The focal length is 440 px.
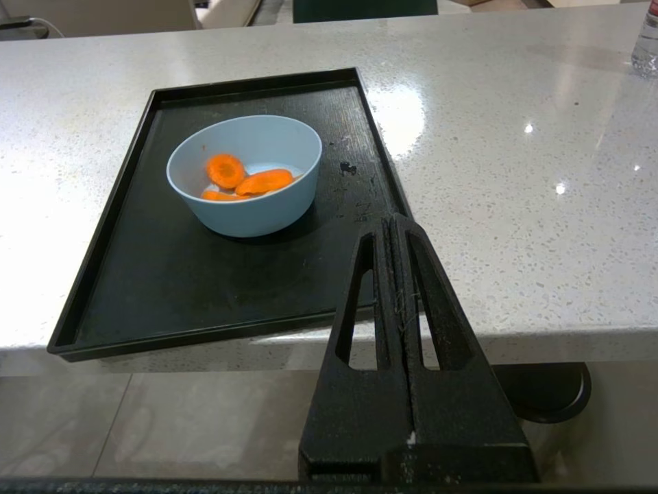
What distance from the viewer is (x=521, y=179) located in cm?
37.4

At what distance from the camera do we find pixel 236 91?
50.7cm

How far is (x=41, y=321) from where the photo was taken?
0.980ft

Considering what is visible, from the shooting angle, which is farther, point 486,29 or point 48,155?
point 486,29

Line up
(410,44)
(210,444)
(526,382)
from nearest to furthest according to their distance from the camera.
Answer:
(410,44), (526,382), (210,444)

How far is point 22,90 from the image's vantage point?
1.768 ft

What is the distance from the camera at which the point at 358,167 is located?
389mm

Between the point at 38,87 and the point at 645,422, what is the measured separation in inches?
39.52

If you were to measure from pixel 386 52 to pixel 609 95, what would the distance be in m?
0.271

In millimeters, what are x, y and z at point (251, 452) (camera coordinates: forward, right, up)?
(1090, -191, -503)

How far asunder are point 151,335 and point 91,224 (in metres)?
0.140

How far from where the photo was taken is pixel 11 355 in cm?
29.7

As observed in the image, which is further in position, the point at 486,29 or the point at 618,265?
the point at 486,29

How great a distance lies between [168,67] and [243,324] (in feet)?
1.413

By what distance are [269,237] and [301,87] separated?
0.244 m

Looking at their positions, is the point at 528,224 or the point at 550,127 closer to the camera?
the point at 528,224

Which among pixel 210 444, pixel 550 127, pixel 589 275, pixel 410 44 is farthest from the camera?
pixel 210 444

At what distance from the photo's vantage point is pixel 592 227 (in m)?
0.327

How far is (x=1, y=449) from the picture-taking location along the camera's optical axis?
115.3 cm

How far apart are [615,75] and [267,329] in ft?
1.657

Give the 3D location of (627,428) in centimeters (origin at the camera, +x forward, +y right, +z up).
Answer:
(74.1, 52.4, -31.9)

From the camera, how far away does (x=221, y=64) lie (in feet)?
1.865

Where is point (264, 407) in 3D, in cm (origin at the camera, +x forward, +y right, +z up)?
(117.1, -17.1, -42.1)
